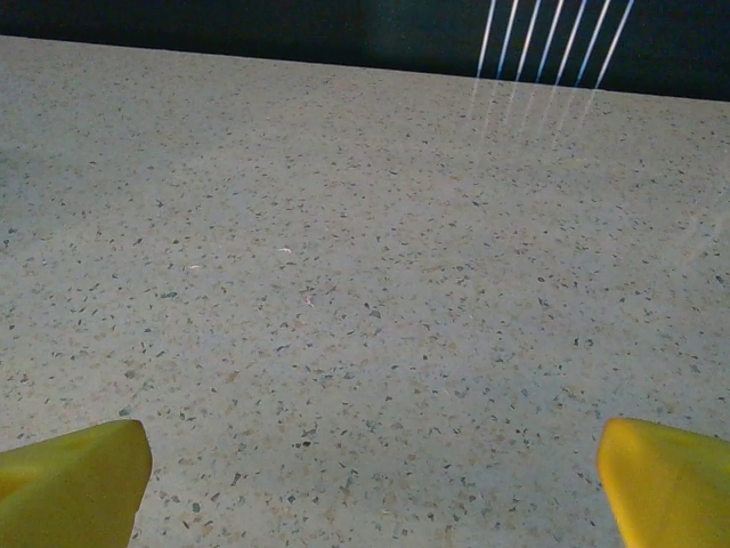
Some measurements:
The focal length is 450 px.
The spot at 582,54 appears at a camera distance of 399 mm.
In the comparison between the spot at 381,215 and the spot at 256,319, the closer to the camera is the spot at 256,319.
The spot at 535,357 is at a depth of 202 mm.
